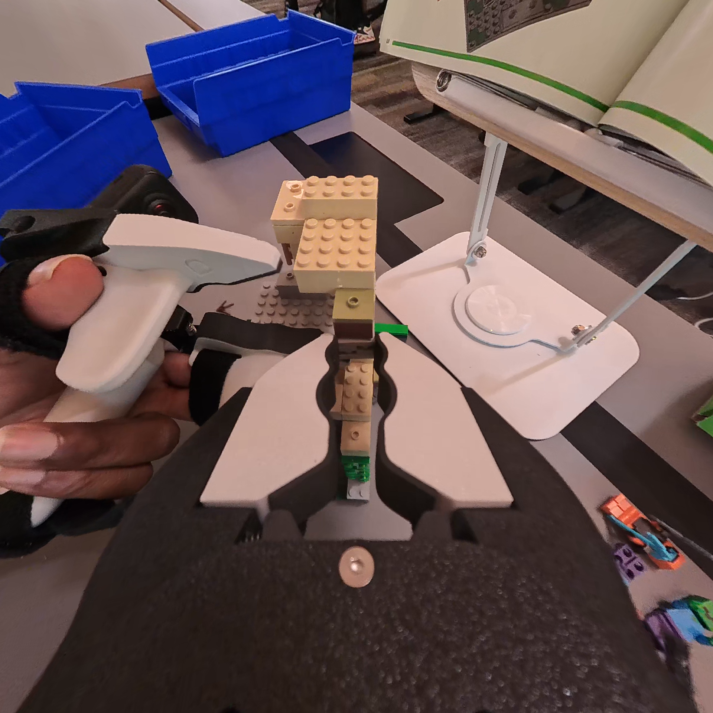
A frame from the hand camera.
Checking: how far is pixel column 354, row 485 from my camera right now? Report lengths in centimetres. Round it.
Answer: 22 centimetres.
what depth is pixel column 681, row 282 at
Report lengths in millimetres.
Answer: 1273 millimetres.
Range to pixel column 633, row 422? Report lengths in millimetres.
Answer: 247 millimetres.
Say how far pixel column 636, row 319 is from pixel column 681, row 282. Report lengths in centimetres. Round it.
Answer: 150 centimetres.
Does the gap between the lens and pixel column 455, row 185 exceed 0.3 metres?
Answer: Yes.
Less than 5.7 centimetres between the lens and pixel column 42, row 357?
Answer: No.
